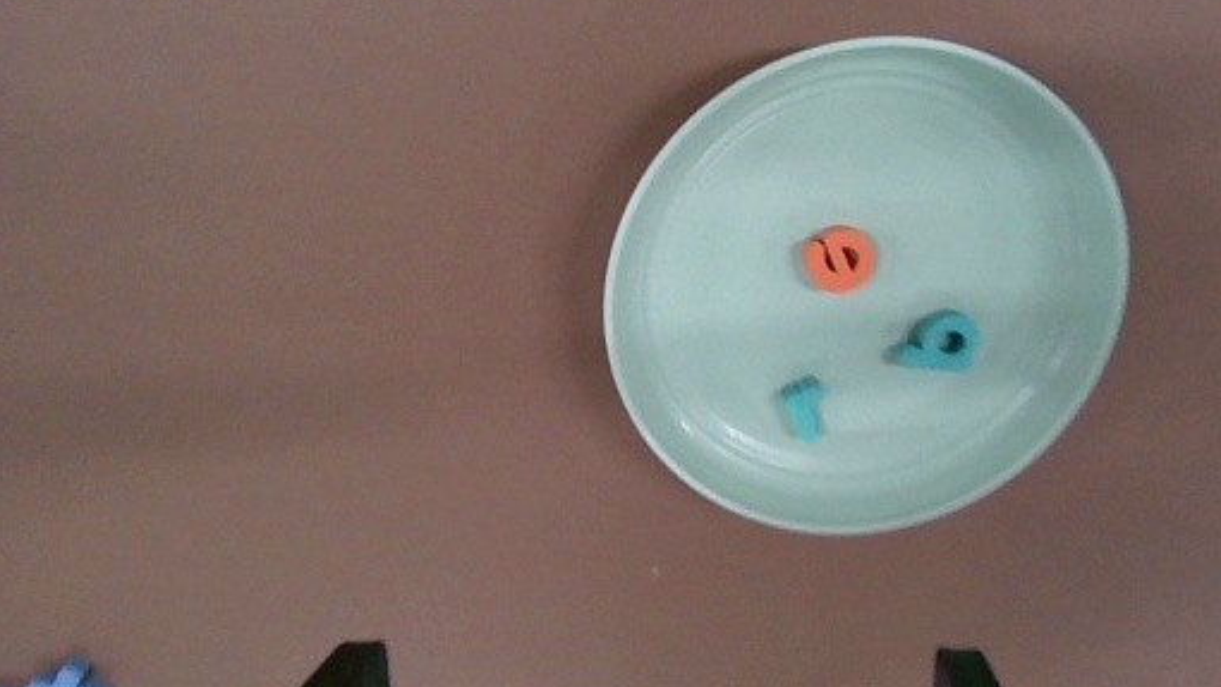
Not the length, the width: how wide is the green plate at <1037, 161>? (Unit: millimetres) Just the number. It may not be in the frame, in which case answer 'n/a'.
198
